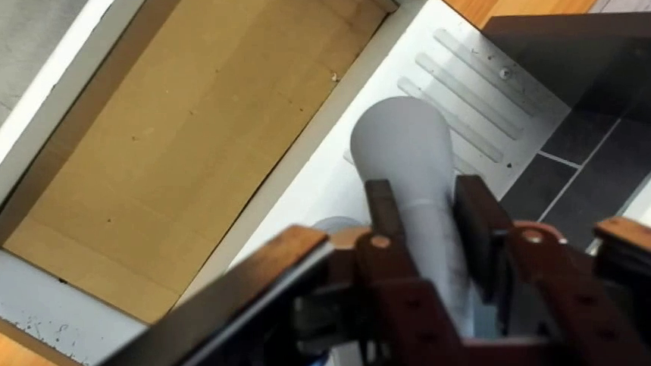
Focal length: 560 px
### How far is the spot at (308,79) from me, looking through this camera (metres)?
That's 0.432 metres.

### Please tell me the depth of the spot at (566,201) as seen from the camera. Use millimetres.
Close to 316 millimetres.

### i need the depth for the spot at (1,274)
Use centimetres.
It's about 40.1 centimetres away.

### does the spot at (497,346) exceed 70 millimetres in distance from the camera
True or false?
True

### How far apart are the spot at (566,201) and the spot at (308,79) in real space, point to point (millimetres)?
They're about 211 millimetres apart.

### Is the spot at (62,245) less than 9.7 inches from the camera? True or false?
False

